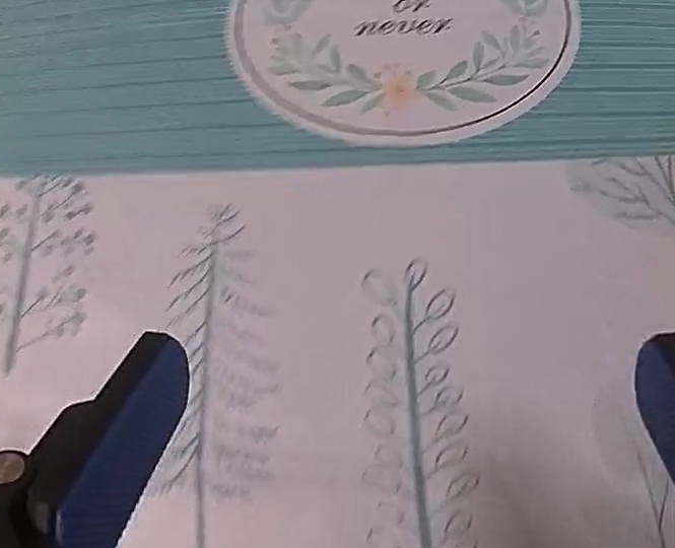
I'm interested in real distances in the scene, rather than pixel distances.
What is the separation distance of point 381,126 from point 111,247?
0.128 meters

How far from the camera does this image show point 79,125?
0.286 metres

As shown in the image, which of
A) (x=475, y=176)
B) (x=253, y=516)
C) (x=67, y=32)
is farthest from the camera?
(x=67, y=32)

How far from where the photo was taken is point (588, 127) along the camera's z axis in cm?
25.5

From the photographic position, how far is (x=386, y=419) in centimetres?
21.4

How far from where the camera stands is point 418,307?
23.0cm

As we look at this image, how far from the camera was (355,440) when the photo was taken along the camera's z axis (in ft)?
0.694

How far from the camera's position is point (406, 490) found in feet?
0.664

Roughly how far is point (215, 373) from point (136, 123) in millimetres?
130

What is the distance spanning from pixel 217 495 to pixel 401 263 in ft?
0.362

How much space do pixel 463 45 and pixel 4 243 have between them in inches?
9.37

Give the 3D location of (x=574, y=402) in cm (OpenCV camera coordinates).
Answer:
(8.1, 4.8, 20.7)

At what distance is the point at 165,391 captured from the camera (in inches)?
4.07

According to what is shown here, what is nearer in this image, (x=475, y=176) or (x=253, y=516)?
(x=253, y=516)

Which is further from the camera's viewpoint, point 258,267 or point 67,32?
point 67,32

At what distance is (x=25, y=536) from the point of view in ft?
0.217

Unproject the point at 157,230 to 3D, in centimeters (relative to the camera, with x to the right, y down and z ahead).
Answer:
(-7.6, -1.6, 25.5)

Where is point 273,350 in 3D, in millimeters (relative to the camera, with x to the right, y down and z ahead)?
(-24, 28, 229)

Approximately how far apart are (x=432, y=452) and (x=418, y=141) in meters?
0.130

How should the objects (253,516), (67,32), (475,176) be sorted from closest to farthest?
1. (253,516)
2. (475,176)
3. (67,32)

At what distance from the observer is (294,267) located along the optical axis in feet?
0.793

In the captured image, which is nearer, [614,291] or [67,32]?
[614,291]

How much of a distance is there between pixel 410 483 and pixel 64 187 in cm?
19.7
